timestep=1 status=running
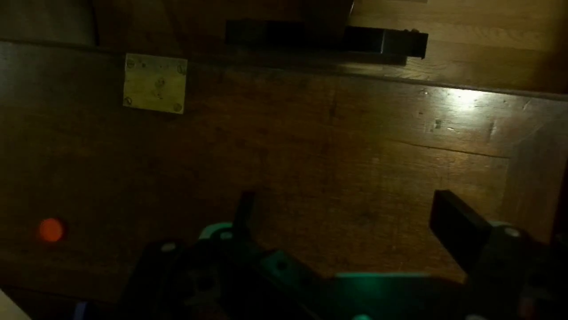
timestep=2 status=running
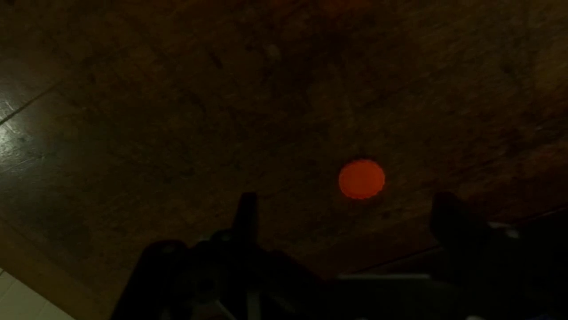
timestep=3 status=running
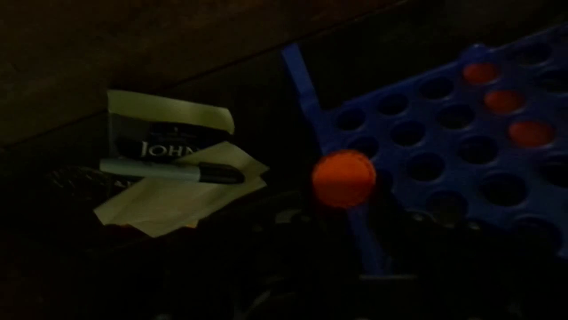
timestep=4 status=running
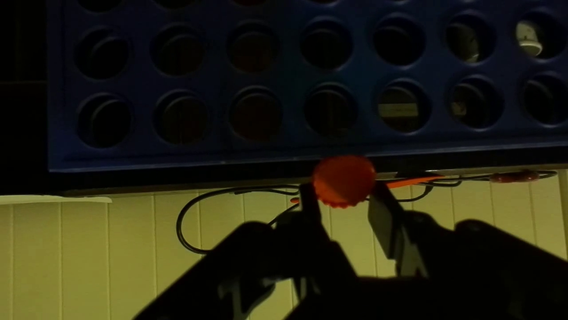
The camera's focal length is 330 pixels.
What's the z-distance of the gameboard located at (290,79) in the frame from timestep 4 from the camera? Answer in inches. 6.1 inches
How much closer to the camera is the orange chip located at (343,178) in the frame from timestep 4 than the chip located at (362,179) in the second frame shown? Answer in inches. 2.6 inches
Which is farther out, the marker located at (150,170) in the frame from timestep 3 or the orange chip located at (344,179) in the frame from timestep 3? the marker
